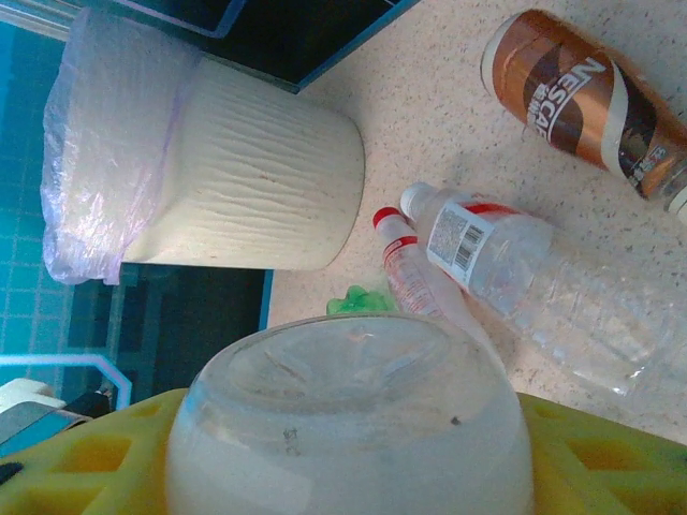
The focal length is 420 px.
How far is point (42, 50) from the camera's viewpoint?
2.004 feet

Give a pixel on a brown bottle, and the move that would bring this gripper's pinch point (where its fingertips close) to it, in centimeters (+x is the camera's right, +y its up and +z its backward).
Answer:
[585, 102], offset (12.5, 11.9, -12.6)

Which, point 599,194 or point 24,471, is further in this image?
point 599,194

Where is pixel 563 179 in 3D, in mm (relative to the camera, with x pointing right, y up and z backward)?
(147, 56, -282)

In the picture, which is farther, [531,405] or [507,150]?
[507,150]

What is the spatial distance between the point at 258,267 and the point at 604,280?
1.287 feet

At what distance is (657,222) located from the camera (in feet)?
0.758

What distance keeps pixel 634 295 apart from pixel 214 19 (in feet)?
2.050

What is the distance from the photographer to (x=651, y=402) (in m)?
0.224

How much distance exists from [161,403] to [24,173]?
2.280 feet

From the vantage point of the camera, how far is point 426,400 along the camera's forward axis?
63 mm

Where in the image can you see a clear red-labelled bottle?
(515,274)

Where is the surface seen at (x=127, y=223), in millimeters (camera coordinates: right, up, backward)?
(-192, 34, -368)

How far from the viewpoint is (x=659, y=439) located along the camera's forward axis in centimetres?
6.8

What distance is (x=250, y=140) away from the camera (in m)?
0.417

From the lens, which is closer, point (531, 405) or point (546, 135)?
point (531, 405)

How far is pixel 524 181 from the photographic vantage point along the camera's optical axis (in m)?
0.309

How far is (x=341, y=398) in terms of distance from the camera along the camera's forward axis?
2.55 inches

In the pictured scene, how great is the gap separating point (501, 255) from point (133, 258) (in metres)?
0.344
